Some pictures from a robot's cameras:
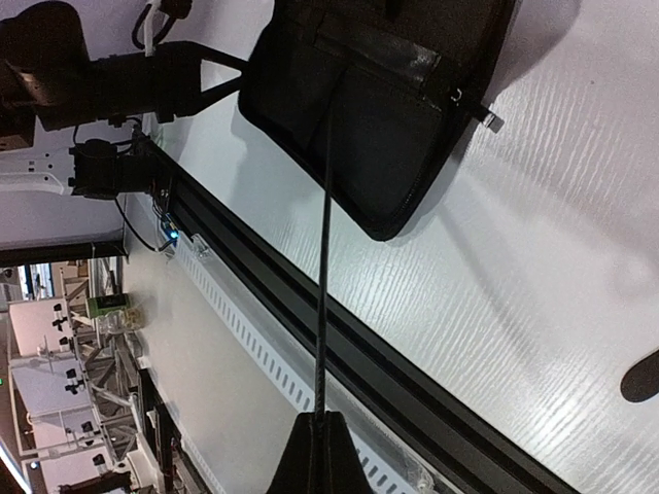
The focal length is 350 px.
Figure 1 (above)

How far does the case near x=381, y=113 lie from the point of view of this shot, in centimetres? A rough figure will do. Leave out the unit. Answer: 21
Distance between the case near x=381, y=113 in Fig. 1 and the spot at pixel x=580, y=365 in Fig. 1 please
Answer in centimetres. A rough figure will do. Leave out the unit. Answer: 19
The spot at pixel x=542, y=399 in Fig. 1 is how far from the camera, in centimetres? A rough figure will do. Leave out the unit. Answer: 16
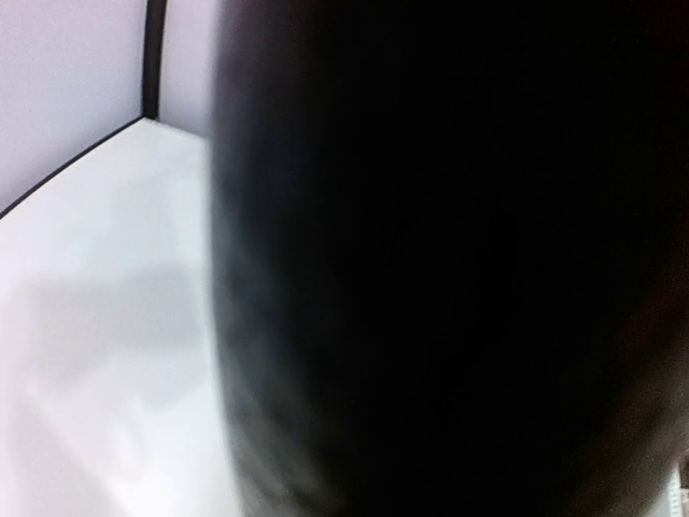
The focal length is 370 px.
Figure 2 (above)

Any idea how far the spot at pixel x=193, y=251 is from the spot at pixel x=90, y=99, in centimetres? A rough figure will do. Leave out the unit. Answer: 40
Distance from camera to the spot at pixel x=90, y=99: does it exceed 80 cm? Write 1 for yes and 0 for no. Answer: 0
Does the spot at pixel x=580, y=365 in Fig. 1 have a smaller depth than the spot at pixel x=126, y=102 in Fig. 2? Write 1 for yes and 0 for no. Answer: 1
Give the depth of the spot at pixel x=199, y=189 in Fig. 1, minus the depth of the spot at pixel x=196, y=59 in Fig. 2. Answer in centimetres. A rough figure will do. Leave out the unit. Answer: -20
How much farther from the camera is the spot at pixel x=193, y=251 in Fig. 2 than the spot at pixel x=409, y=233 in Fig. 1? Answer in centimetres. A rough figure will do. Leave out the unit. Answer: 24
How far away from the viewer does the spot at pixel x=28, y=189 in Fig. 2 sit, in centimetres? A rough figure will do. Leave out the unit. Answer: 47
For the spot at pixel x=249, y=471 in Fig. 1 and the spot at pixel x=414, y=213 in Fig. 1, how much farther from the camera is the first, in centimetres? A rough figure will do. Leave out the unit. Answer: 20
